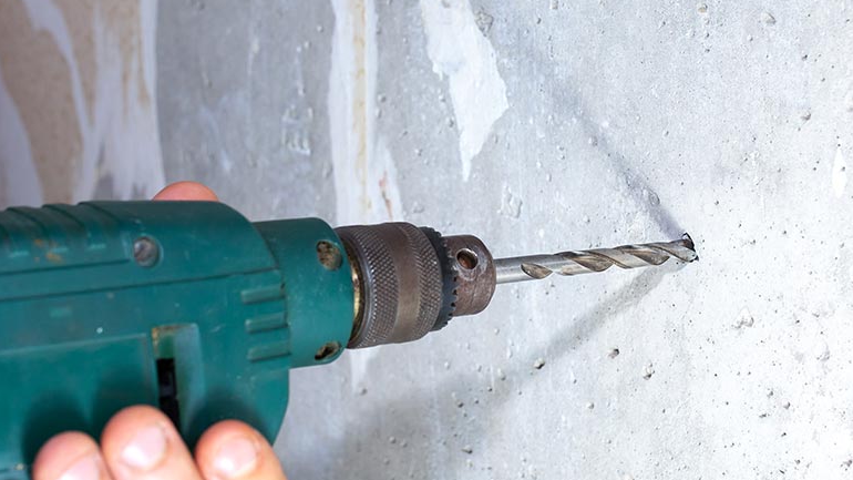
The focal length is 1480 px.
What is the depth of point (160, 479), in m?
0.46
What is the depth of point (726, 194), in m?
0.54
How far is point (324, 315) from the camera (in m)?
0.51
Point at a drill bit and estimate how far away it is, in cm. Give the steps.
Position in the image: (593, 261)
Endpoints: (495, 272), (695, 249)
Size in the image = √((695 − 495)² + (272 − 249)²) = 201 px
True size ≈ 7.5 cm
Distance = focal length × true size / size in the image = 1480 × 7.5 / 201 = 55.2 cm
